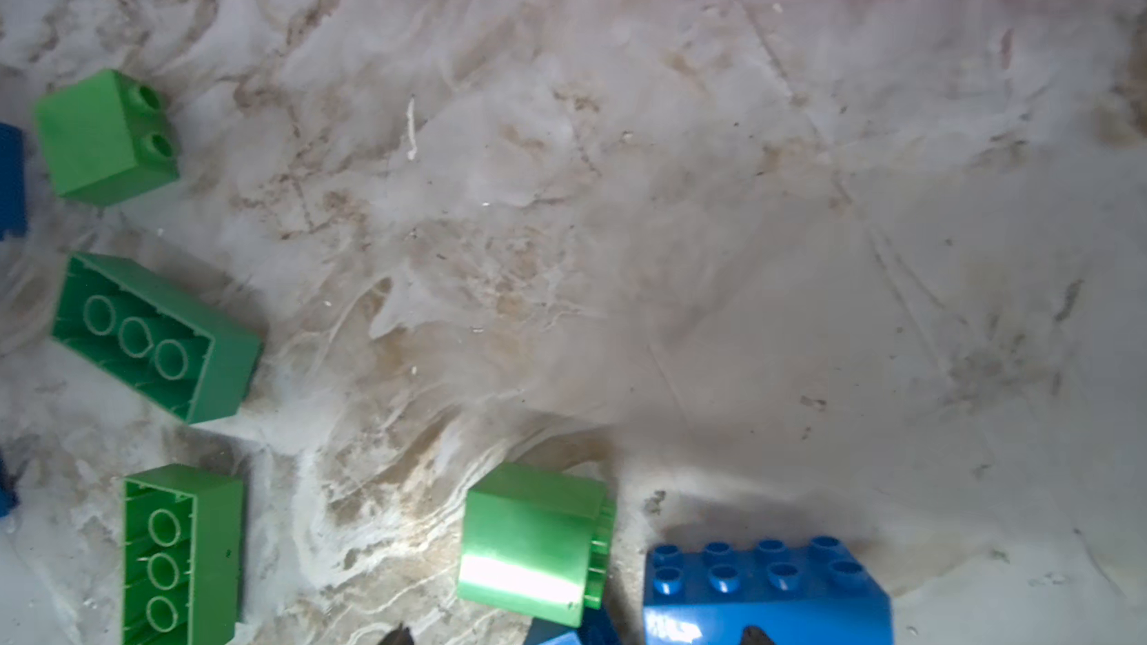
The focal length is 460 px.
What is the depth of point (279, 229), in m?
0.171
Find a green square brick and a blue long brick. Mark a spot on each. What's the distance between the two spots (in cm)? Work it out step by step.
Green square brick: at (532, 543), depth ~ 13.3 cm
Blue long brick: at (768, 603), depth ~ 12.4 cm
Difference across the image ~ 6.5 cm
Depth difference = 13.3 - 12.4 = 0.9 cm
Straight-line distance = sqrt(difference across the image**2 + depth difference**2) = sqrt(6.5**2 + 0.9**2) = 6.6 cm
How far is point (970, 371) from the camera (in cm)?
13.7
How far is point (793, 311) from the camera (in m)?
0.143
